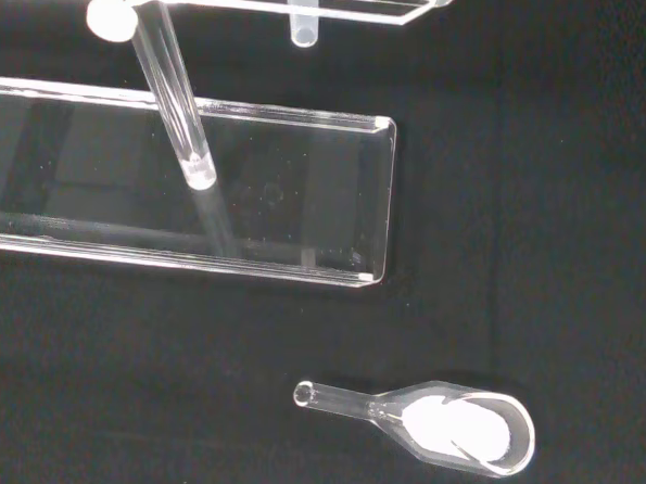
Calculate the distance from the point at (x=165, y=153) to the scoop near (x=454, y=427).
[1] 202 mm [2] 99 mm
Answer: 1
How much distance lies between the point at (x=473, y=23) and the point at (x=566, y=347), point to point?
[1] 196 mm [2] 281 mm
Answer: 1
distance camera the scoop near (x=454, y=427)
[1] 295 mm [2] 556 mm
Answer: 1
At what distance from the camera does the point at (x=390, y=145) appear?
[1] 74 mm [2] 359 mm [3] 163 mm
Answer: 2
